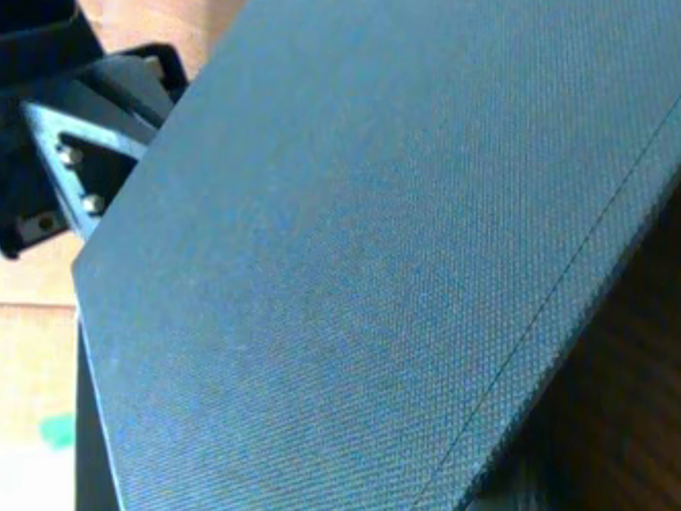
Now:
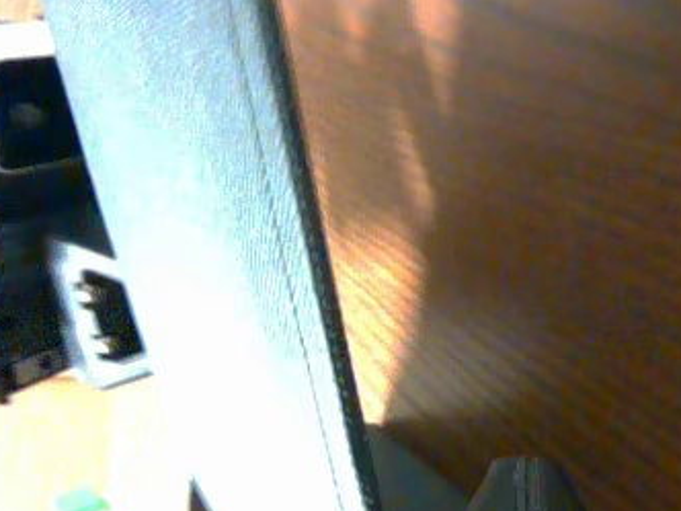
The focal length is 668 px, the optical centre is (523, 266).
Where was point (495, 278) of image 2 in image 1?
hidden
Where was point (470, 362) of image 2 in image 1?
hidden
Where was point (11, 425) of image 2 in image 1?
out of view
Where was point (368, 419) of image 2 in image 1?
hidden
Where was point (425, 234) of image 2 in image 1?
hidden
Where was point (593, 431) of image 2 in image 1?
hidden
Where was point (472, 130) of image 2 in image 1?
out of view
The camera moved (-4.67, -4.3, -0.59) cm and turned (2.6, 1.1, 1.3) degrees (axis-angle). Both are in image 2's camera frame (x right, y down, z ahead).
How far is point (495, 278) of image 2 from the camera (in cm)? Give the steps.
In image 1: hidden, so can't triangulate
Depth ≈ 23.1 cm
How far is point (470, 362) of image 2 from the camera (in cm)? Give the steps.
In image 1: hidden, so can't triangulate
Depth ≈ 24.2 cm
